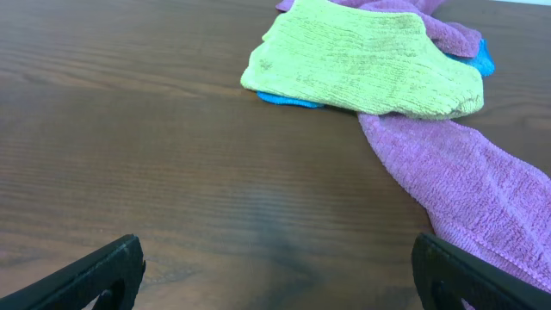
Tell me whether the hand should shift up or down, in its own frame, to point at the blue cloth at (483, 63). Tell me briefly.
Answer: Go up.
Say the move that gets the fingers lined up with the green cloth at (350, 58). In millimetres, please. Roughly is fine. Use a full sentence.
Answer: The move is 80 millimetres to the right and 40 millimetres up.
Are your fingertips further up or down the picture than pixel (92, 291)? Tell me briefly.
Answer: The fingertips are further up in the picture.
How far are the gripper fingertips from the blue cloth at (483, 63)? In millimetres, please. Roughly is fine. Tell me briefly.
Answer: 415 millimetres from the fingertips.
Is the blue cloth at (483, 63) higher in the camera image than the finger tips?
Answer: Yes.
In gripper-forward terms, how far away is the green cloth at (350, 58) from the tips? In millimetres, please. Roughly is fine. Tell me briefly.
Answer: Around 237 millimetres to go.
